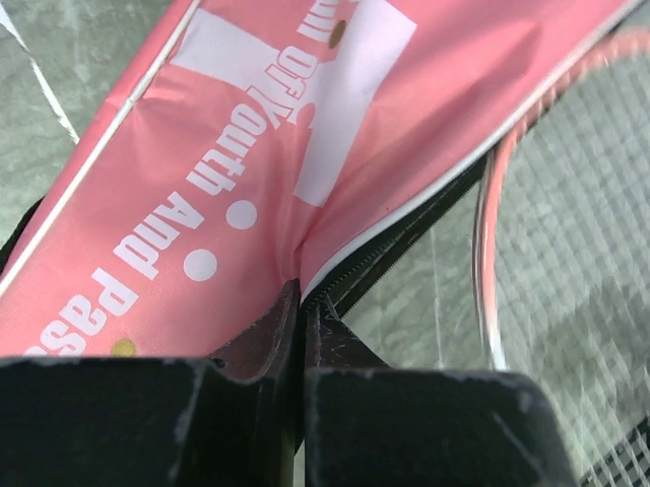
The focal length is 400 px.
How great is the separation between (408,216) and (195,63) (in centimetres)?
11.9

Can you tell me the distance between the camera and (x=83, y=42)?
0.575 feet

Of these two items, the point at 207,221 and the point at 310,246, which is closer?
the point at 310,246

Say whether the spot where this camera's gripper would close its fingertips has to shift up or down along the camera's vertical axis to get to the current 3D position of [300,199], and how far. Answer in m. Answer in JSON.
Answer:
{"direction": "up", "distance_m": 0.037}

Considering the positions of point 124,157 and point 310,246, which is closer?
point 310,246

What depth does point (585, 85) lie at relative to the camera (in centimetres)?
28.0

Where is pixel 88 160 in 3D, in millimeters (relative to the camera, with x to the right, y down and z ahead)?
(-100, -36, 167)

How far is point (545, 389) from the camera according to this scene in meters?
0.285

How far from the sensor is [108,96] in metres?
0.169

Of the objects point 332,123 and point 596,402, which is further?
point 596,402

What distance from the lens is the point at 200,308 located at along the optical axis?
6.68 inches

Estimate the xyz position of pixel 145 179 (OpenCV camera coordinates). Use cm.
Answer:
(-7.7, -2.9, 17.1)

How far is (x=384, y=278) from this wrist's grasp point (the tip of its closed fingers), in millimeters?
93

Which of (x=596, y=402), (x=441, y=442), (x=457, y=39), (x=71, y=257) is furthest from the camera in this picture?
(x=596, y=402)

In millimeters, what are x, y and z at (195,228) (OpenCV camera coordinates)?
(-55, -7, 172)

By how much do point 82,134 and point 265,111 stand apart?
3.29 inches

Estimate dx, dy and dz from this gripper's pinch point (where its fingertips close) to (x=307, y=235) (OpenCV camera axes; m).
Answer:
(-0.001, -0.022, 0.008)

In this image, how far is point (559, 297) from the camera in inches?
11.19

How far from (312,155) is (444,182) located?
6.0 centimetres

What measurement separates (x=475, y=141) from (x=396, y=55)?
0.047 meters

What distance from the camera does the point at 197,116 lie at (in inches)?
6.82

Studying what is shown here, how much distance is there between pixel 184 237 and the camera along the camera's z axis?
171mm

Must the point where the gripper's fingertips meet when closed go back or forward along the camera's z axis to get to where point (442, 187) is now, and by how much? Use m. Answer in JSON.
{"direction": "back", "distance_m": 0.022}

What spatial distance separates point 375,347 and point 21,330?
0.173 metres

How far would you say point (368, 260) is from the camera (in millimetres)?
135

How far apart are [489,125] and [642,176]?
0.854 ft

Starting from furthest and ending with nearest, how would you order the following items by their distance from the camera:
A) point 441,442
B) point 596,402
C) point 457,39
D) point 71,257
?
point 596,402
point 71,257
point 457,39
point 441,442
